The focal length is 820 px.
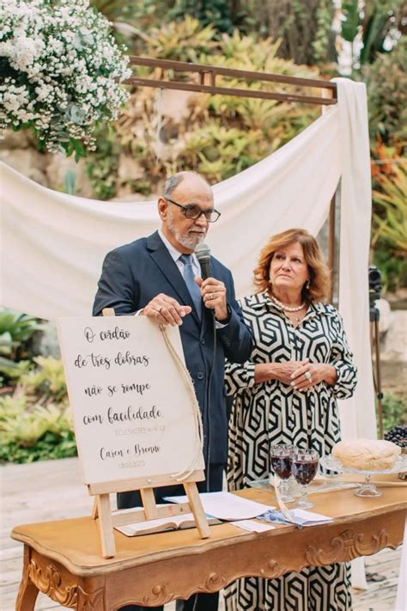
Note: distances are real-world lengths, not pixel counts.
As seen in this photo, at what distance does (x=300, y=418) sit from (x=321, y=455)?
16 centimetres

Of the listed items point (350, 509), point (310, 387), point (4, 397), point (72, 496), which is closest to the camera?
point (350, 509)

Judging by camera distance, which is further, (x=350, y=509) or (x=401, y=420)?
(x=401, y=420)

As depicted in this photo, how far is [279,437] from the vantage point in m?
2.96

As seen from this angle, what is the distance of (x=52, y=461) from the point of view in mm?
7488

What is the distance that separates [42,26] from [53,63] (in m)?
0.11

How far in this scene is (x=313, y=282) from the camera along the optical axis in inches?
122

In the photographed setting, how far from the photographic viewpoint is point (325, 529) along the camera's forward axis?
2305 mm

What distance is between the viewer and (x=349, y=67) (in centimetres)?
1067

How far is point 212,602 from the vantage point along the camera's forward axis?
8.70 ft

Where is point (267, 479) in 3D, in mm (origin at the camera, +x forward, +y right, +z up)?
(2889, 225, -611)

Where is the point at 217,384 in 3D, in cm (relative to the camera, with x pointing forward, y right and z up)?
(267, 5, -26)

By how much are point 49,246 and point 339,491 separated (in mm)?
1591

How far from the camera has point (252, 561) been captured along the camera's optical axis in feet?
7.09

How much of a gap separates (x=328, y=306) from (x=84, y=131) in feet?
3.77

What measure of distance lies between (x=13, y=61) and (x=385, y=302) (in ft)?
23.2

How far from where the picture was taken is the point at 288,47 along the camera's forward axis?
11.0m

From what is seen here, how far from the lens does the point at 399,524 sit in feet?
8.14

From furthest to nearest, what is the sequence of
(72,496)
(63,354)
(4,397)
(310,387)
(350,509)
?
1. (4,397)
2. (72,496)
3. (310,387)
4. (350,509)
5. (63,354)

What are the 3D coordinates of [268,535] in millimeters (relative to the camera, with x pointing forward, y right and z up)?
(2162, 171, -606)

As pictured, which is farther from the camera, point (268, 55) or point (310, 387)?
point (268, 55)

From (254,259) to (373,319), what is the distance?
1.31 metres

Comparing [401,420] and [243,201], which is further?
[401,420]
